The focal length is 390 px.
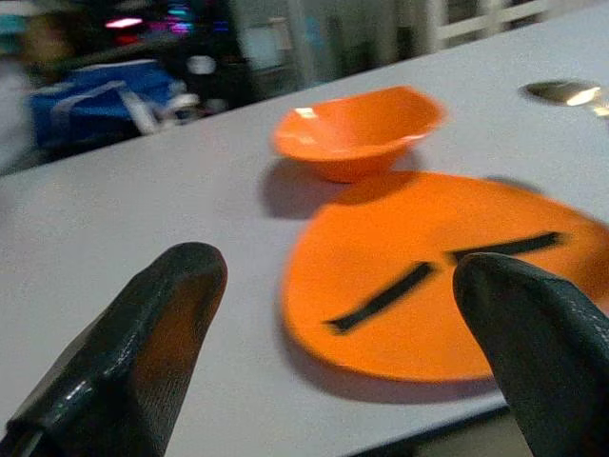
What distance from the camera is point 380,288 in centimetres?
27.2

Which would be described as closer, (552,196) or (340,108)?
(552,196)

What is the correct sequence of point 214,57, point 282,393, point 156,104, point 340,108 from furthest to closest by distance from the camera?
point 214,57
point 156,104
point 340,108
point 282,393

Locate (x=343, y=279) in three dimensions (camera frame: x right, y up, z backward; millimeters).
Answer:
(26, -37, -285)

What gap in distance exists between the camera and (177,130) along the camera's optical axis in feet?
2.45

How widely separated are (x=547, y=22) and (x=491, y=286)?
3.298 feet

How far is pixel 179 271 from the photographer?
78mm

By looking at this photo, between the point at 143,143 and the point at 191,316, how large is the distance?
737mm

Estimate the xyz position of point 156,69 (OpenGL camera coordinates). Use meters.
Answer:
(-0.348, 0.367, -0.883)

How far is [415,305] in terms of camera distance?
0.832 feet

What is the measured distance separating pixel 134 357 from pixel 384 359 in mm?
181

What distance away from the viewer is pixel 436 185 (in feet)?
1.17

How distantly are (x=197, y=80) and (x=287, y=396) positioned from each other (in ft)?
3.03

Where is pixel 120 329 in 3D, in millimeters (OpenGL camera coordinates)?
(-30, -16, -62)

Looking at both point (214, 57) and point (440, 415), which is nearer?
point (440, 415)

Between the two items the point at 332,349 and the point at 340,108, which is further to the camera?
the point at 340,108

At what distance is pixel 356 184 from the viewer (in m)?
0.38

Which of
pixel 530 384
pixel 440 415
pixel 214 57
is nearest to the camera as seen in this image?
pixel 530 384

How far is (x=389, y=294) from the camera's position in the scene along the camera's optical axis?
265 mm

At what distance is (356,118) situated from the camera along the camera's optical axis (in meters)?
0.48

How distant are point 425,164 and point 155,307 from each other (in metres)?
0.38

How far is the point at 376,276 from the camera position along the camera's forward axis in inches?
11.13

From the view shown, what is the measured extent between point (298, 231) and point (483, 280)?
0.27 meters
